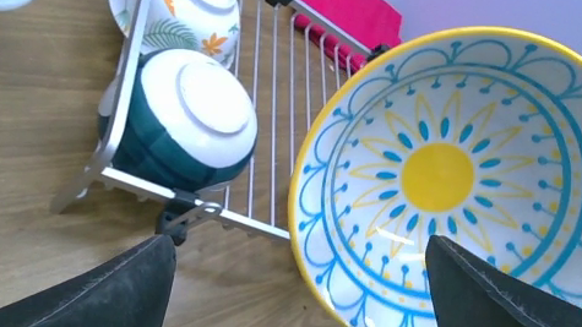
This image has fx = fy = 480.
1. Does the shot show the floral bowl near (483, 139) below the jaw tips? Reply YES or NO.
NO
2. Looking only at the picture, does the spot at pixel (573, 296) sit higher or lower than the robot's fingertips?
lower
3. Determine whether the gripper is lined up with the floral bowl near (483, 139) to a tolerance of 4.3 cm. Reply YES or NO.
NO
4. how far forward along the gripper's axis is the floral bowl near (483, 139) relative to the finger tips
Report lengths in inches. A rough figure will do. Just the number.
2
